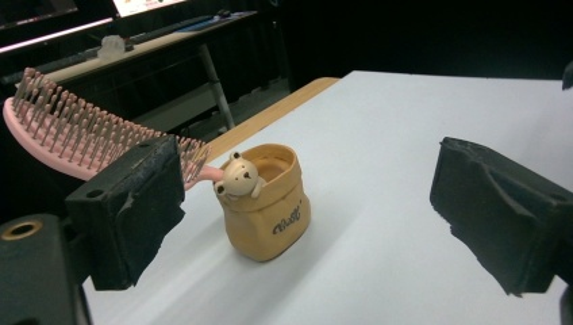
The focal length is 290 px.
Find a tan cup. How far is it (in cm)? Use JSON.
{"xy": [266, 202], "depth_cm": 23.7}
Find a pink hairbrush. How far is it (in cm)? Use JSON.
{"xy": [73, 132], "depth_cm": 17.9}
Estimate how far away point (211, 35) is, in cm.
115.8
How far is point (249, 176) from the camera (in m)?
0.216
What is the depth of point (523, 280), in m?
0.067
